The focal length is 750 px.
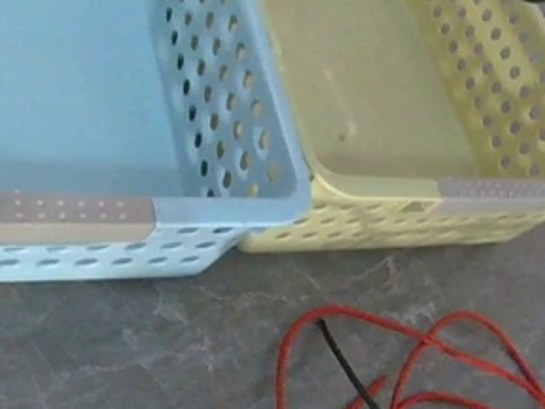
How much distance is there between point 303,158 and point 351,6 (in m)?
0.238

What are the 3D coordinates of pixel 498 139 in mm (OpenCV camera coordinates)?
(139, -40, 460)

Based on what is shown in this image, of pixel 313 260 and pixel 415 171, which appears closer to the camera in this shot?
pixel 313 260

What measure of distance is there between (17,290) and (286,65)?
0.209 m

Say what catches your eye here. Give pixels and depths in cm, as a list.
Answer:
- blue basket [10,218]: 21.3 cm
- yellow basket [502,194]: 33.3 cm

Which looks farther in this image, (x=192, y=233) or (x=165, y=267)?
(x=165, y=267)

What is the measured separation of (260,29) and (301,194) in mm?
78

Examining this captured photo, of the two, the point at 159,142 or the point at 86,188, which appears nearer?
the point at 86,188

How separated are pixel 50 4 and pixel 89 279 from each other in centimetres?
14.7

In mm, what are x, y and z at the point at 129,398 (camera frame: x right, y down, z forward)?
(-56, 76, 293)

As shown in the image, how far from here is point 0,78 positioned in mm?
331

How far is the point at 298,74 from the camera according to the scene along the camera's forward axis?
0.431m

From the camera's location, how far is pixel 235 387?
31.8 centimetres

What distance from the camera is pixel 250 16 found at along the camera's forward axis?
30.9cm

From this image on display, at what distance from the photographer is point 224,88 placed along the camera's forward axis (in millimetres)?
324

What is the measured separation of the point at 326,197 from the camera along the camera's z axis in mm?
292

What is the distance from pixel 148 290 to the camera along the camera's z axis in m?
0.320

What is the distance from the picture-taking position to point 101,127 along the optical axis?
0.344 m
